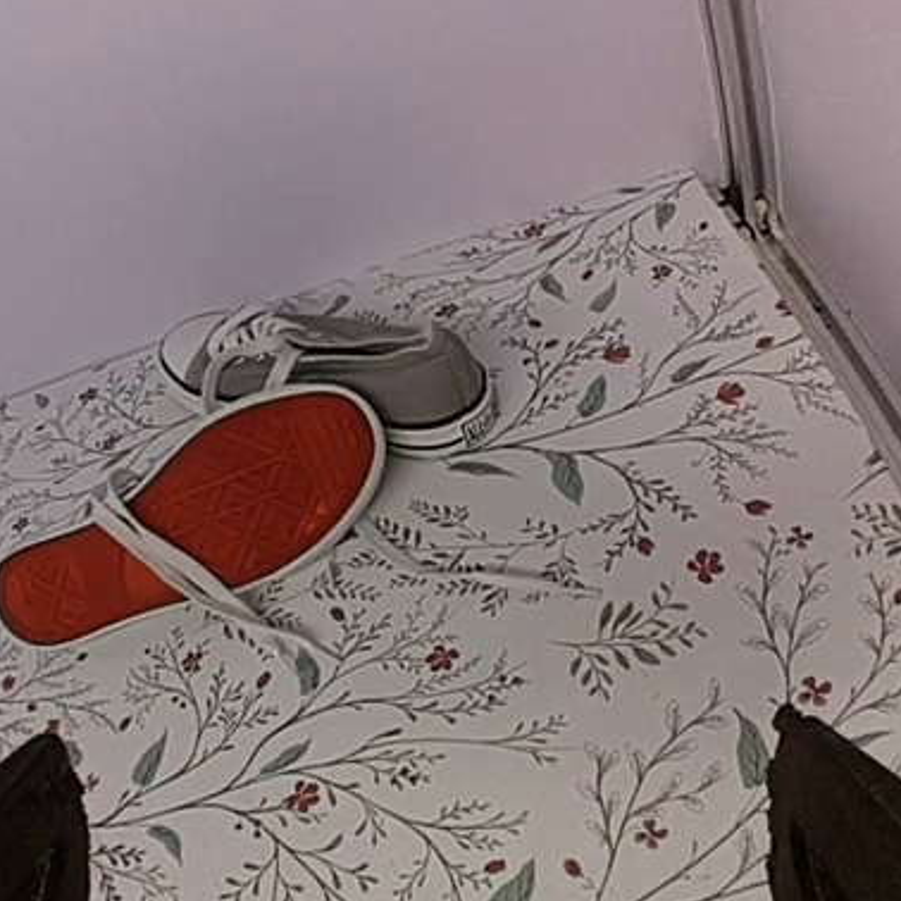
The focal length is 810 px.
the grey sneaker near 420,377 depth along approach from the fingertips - 32.0cm.
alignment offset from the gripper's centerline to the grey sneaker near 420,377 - Right by 0.3cm; down by 9.8cm.
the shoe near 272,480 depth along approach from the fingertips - 28.5cm.
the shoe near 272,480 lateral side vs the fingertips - Left.
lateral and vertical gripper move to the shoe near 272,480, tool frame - Left by 7.3cm; down by 14.0cm.
